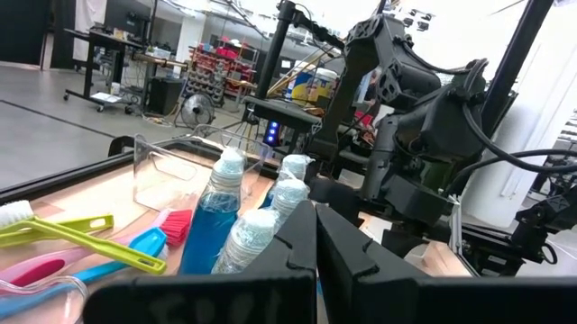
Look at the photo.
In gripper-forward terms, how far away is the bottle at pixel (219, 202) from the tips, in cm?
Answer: Around 16.4 centimeters forward.
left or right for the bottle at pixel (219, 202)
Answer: Pretty sure it's left.
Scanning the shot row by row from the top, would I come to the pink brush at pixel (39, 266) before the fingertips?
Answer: No.
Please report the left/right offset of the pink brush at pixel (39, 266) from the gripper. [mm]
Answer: Best guess: 251 millimeters left.
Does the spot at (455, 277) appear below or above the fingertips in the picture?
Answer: The spot at (455, 277) appears below the fingertips in the picture.
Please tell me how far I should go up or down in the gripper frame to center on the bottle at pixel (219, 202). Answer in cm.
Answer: You'd move 7.9 centimeters down.
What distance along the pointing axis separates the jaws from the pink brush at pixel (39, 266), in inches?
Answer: Around 5.1 inches forward.
